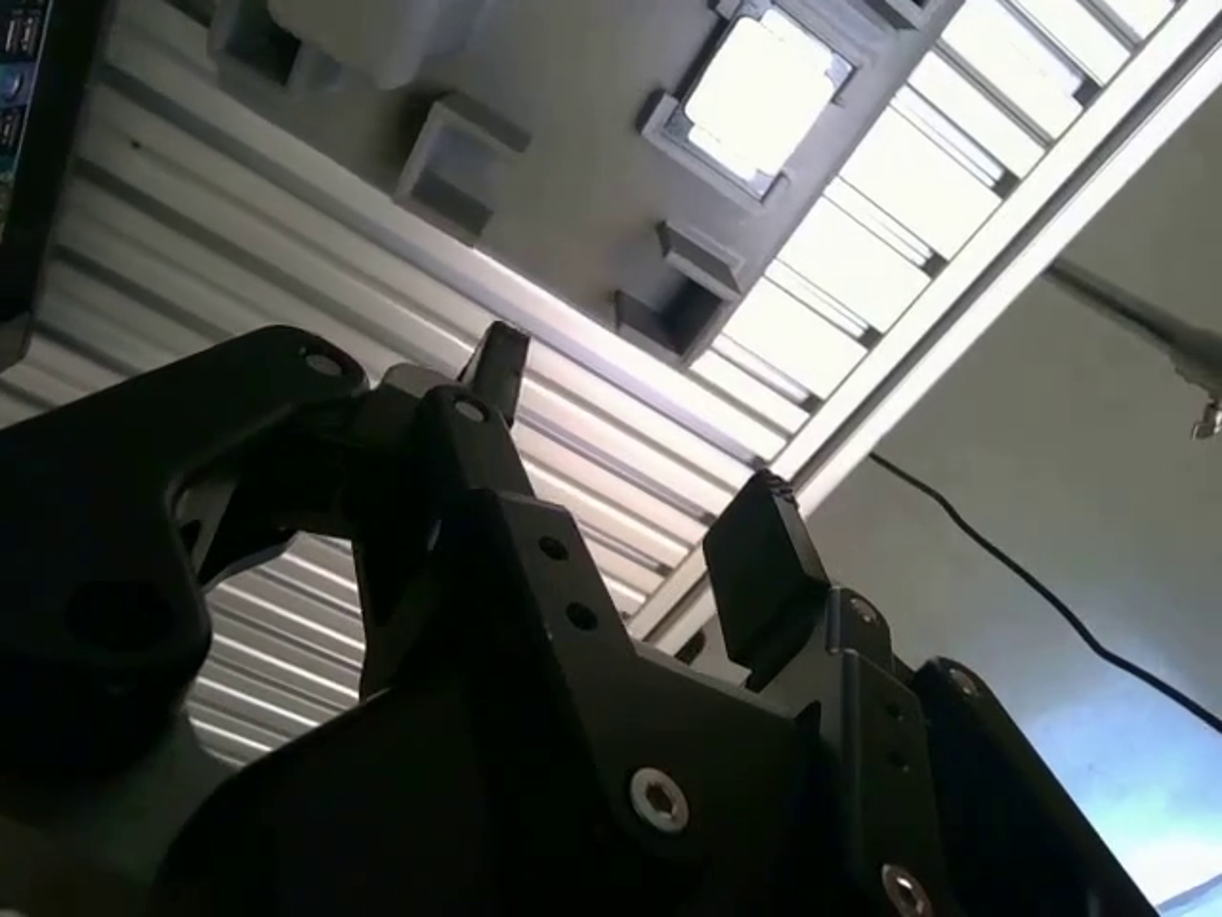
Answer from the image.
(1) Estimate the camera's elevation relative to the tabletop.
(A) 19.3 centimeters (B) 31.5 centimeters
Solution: B
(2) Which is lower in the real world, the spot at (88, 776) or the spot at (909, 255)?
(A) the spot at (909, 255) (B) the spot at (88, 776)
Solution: A
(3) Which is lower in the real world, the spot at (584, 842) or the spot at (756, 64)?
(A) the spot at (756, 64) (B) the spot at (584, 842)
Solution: A
